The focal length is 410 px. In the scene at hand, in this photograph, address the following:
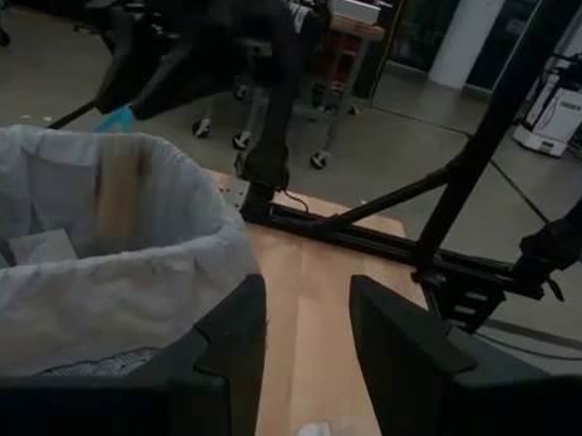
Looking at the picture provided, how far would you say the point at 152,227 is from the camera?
39.4 cm

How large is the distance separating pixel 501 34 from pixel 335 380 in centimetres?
633.8

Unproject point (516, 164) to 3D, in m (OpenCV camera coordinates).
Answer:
(2.503, -0.593, 4.610)

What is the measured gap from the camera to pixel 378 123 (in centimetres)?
448.9

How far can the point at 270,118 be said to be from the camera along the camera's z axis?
723 mm

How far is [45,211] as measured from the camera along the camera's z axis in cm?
36.2

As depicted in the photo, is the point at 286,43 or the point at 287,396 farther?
the point at 287,396

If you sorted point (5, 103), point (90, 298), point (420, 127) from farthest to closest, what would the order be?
point (420, 127)
point (5, 103)
point (90, 298)

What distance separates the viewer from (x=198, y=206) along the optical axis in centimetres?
33.8

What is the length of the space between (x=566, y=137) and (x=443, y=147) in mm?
1998

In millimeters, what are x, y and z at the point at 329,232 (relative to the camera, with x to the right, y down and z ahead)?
(79, 30, 860)

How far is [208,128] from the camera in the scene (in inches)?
114.02

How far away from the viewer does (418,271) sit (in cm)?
85.5

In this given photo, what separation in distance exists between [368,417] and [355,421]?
21 millimetres

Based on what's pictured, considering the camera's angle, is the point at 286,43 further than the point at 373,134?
No

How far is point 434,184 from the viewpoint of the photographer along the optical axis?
782 millimetres

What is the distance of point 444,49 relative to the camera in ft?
18.916

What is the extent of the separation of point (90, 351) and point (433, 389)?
257 mm

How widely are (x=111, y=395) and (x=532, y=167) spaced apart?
543.9cm

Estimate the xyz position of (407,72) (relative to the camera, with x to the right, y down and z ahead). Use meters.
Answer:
(1.711, -2.164, 6.102)

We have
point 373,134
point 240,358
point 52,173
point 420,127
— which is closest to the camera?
point 240,358

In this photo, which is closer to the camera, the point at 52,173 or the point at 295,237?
the point at 52,173

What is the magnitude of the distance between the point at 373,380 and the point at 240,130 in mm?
3070
